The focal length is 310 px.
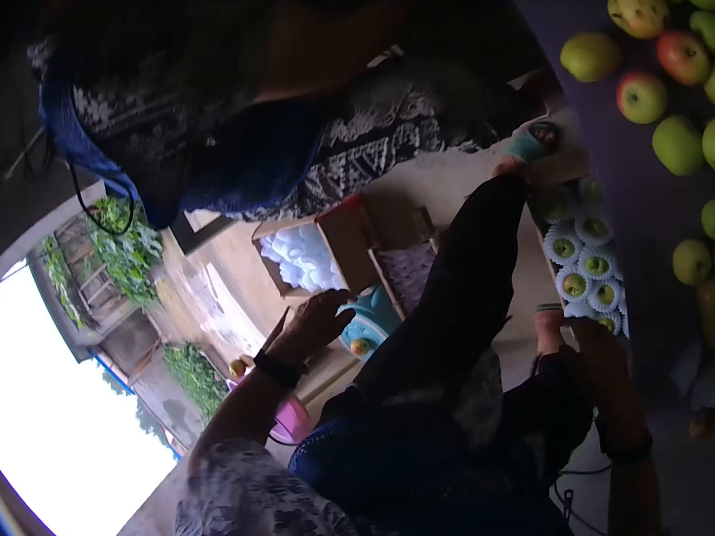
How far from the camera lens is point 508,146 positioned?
676 mm

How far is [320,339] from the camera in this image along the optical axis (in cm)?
43.0

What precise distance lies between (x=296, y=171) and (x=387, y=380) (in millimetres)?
326

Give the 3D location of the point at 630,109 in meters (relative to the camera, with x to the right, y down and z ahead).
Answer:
(0.281, -0.177, 0.200)

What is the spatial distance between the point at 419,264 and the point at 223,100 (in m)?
0.589

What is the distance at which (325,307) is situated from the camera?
439 mm

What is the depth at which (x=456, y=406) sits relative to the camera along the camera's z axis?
1.075 ft

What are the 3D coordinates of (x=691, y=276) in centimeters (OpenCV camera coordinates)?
(41.5, 0.9, 21.5)

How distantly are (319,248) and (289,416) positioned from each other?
0.652 meters

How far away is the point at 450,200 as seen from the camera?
906 mm

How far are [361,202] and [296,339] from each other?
28.87 inches

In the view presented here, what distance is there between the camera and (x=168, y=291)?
4304mm

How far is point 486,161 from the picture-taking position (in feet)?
2.430

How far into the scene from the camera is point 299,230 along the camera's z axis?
1.076 m

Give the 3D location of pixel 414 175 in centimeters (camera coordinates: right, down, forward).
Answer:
(17.1, -29.0, 92.8)

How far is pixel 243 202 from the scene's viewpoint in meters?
0.487
